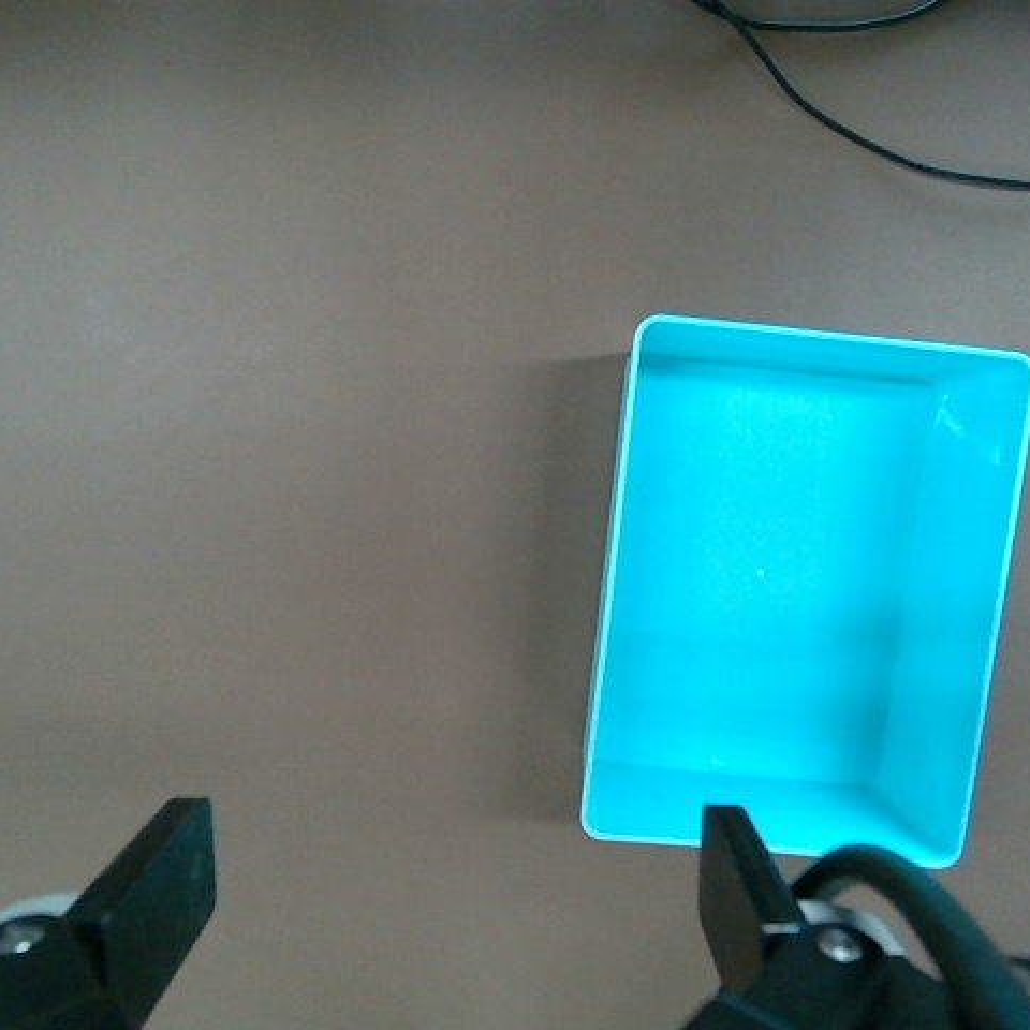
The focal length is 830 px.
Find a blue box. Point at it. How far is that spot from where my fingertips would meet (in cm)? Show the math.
Where the fingertips would meet: at (463, 820), depth ≈ 16.4 cm
Blue box: at (820, 483), depth ≈ 58.9 cm
Ahead = object depth - fingertip depth = 58.9 - 16.4 = 42.5 cm
Right of the fingertips ≈ 22.6 cm
Down from the fingertips ≈ -8.4 cm
Total distance = √(ahead² + right² + down²) = √(42.5² + 22.6² + (-8.4)²) = 48.9 cm
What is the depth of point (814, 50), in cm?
56.1
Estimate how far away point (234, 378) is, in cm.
58.3
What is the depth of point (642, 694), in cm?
60.3
